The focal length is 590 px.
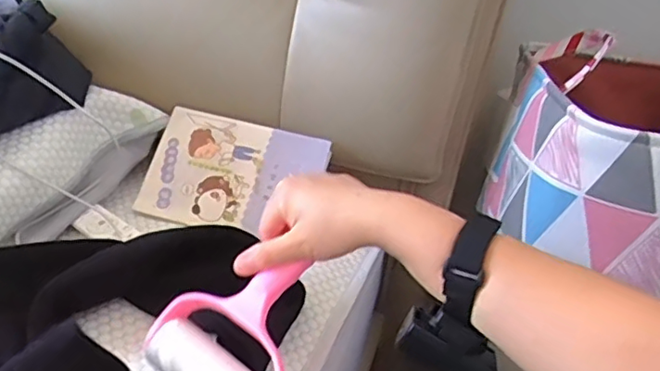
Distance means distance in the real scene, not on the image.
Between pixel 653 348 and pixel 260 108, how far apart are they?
1.616 feet

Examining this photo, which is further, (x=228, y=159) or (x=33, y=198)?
(x=228, y=159)

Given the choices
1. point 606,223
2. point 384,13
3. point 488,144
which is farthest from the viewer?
point 488,144

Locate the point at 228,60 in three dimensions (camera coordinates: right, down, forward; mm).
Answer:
(-119, -147, 697)

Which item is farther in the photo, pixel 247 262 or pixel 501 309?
pixel 247 262

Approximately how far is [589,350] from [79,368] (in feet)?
1.13

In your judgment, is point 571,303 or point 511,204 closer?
point 571,303

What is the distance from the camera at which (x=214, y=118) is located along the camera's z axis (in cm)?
72.3

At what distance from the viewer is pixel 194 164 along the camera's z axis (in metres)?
0.70

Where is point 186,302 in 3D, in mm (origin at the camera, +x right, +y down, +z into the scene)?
(-115, 94, 474)

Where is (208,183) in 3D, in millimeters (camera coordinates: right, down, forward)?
(-141, -3, 685)

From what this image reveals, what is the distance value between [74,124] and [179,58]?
146mm

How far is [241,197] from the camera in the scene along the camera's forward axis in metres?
0.68

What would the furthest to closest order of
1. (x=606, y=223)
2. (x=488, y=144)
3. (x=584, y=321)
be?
(x=488, y=144), (x=606, y=223), (x=584, y=321)

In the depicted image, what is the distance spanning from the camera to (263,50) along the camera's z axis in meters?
0.68

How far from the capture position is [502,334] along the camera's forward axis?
15.52 inches

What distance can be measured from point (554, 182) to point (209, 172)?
37.7 cm

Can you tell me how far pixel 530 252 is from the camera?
406 mm

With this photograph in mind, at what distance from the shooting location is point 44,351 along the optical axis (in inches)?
16.50

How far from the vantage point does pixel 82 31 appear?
732 mm

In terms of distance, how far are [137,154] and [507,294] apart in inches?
19.02

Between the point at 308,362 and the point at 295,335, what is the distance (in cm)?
3.6

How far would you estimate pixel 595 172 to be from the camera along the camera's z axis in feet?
1.77
